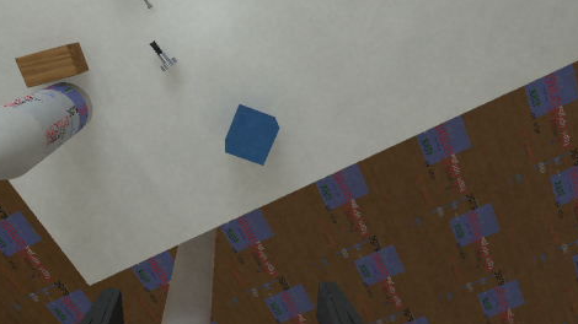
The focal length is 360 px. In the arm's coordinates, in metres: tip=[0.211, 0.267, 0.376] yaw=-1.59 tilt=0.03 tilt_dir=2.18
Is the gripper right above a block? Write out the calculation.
Block: at (251, 135)
Going straight down, the gripper lands at: (226, 104)
Error right in the image: about 0.026 m
Error up in the image: about -0.023 m
Image right, in the arm's axes = (cos(yaw), sin(yaw)) = (cos(-1.59), sin(-1.59)) = (-0.019, -1.000)
Image up, in the arm's axes = (-sin(yaw), cos(yaw)) = (1.000, -0.019)
Move = error right * image right + error up * image up = 0.026 * (-0.019, -1.000) + (-0.023) * (1.000, -0.019) = (-0.023, -0.026) m
Goal = tip + move = (0.211, 0.267) + (-0.023, -0.026) = (0.188, 0.241) m
Distance to move = sqrt((-0.023)^2 + (-0.026)^2) = 0.035 m
Lined up (within 0.02 m)? 0.035 >= 0.02, so no
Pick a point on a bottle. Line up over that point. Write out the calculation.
Bottle: at (10, 139)
Going straight down, the gripper lands at: (226, 104)
Error right in the image: about -0.164 m
Error up in the image: about 0.007 m (measured in the arm's xy plane; from this camera angle, the point appears below the landing spot)
Image right, in the arm's axes = (cos(yaw), sin(yaw)) = (cos(-1.59), sin(-1.59)) = (-0.019, -1.000)
Image up, in the arm's axes = (-sin(yaw), cos(yaw)) = (1.000, -0.019)
Move = error right * image right + error up * image up = -0.164 * (-0.019, -1.000) + 0.007 * (1.000, -0.019) = (0.010, 0.164) m
Goal = tip + move = (0.211, 0.267) + (0.010, 0.164) = (0.221, 0.431) m
Distance to move = sqrt(0.010^2 + 0.164^2) = 0.164 m
Lined up before the move (within 0.02 m)? 0.164 >= 0.02, so no
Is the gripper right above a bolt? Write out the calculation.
Bolt: at (162, 57)
Going straight down, the gripper lands at: (226, 104)
Error right in the image: about -0.069 m
Error up in the image: about 0.055 m
Image right, in the arm's axes = (cos(yaw), sin(yaw)) = (cos(-1.59), sin(-1.59)) = (-0.019, -1.000)
Image up, in the arm's axes = (-sin(yaw), cos(yaw)) = (1.000, -0.019)
Move = error right * image right + error up * image up = -0.069 * (-0.019, -1.000) + 0.055 * (1.000, -0.019) = (0.056, 0.068) m
Goal = tip + move = (0.211, 0.267) + (0.056, 0.068) = (0.267, 0.335) m
Distance to move = sqrt(0.056^2 + 0.068^2) = 0.088 m
Lined up (within 0.02 m)? 0.088 >= 0.02, so no
